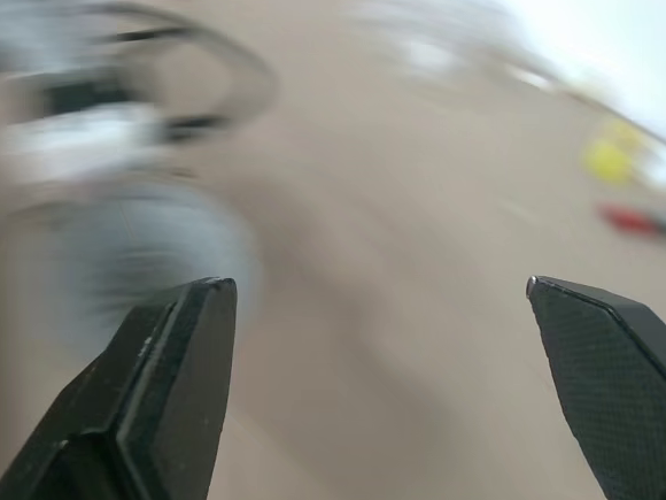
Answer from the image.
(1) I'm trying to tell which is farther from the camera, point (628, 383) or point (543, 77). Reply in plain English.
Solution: The more distant is point (543, 77).
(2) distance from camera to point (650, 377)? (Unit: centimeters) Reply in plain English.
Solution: Estimated at 6.2 cm.
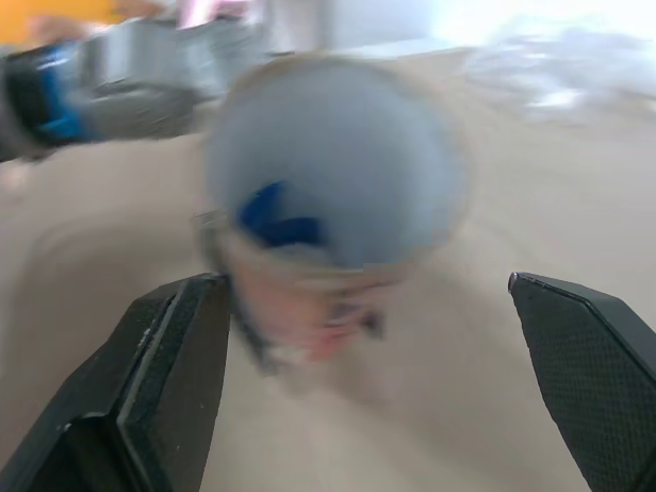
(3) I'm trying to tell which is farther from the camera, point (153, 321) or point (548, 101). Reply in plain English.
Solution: The more distant is point (548, 101).
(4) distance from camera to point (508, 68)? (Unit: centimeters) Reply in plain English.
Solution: Estimated at 52.7 cm.
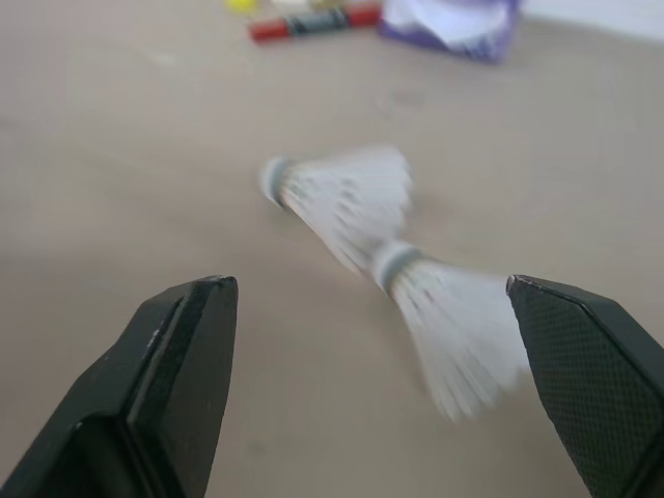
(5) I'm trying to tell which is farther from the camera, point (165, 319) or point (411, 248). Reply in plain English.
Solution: The more distant is point (411, 248).
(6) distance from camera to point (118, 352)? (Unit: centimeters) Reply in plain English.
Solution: Estimated at 6.3 cm.
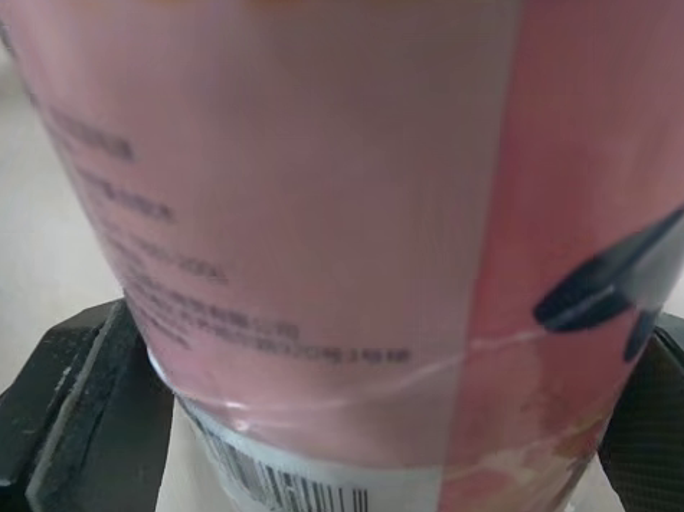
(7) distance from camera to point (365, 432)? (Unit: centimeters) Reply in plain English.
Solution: Estimated at 5.2 cm.
